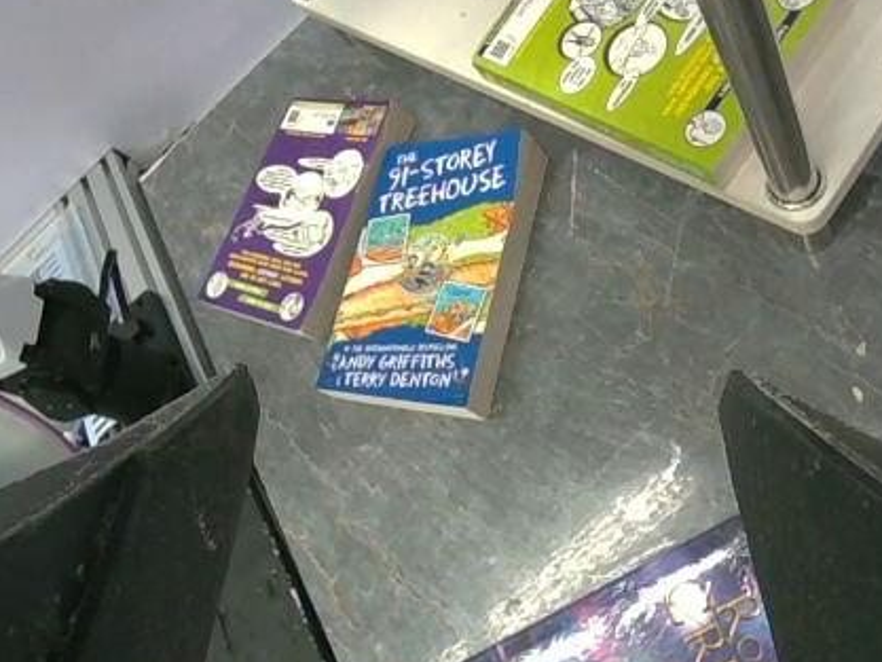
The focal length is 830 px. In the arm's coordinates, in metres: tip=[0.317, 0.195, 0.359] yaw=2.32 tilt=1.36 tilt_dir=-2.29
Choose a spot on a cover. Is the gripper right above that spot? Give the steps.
Cover: at (411, 320)
Spot straight below the gripper: (778, 589)
Gap right in the image ≈ -0.213 m
Gap up in the image ≈ 0.185 m
Image right, in the arm's axes = (cos(yaw), sin(yaw)) = (cos(2.32), sin(2.32)) = (-0.681, 0.732)
Image up, in the arm's axes = (-sin(yaw), cos(yaw)) = (-0.732, -0.681)
Move = gap right × image right + gap up × image up = -0.213 × (-0.681, 0.732) + 0.185 × (-0.732, -0.681) = (0.010, -0.282) m
New position = tip + move = (0.317, 0.195) + (0.010, -0.282) = (0.327, -0.087) m
Length of the move = √(0.010² + (-0.282)²) = 0.282 m
Lined up (within 0.02 m)? 0.282 ≥ 0.02, so no
